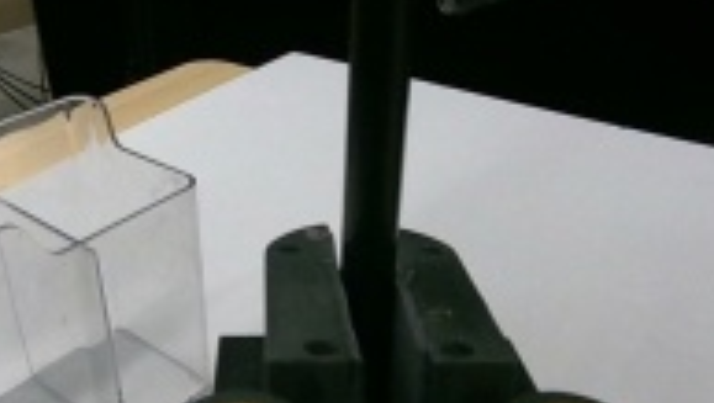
Give me the range from the camera to point (630, 393). Use millimeters.
301 mm
I'm trying to figure out how much farther back point (453, 216) is than the black pen at (375, 168). Any idea, in millimeters?
325 mm
I'd like to know which is nearer the camera: point (619, 282) or point (305, 79).
Point (619, 282)
In this picture, how far from the camera is point (405, 208), in millimeters?
418 mm
Seen from the camera, which is farther off, point (275, 208) or point (634, 297)?
Point (275, 208)
